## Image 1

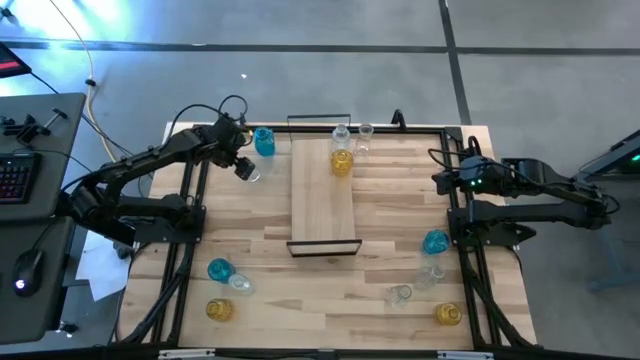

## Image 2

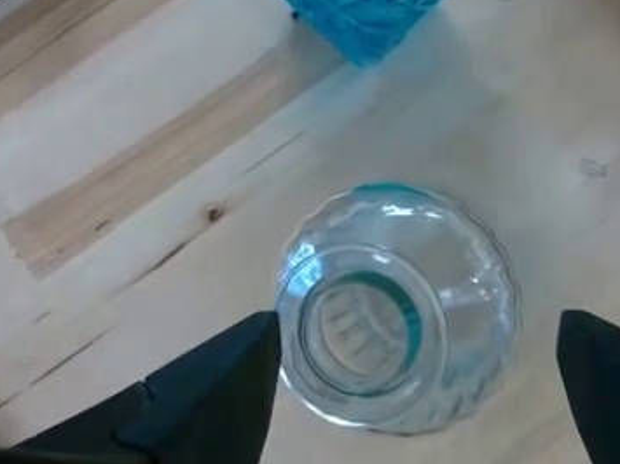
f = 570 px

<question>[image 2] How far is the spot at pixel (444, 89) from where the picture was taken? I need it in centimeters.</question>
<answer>20.9 centimetres</answer>
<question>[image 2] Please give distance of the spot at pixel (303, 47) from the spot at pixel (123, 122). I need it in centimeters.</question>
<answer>7.2 centimetres</answer>
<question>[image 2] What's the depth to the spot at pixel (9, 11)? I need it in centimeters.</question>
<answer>22.3 centimetres</answer>
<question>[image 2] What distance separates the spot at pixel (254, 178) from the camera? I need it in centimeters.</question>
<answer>21.3 centimetres</answer>
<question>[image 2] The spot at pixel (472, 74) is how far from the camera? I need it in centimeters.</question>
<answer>20.8 centimetres</answer>
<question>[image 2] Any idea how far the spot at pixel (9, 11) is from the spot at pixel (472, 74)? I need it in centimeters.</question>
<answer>17.4 centimetres</answer>
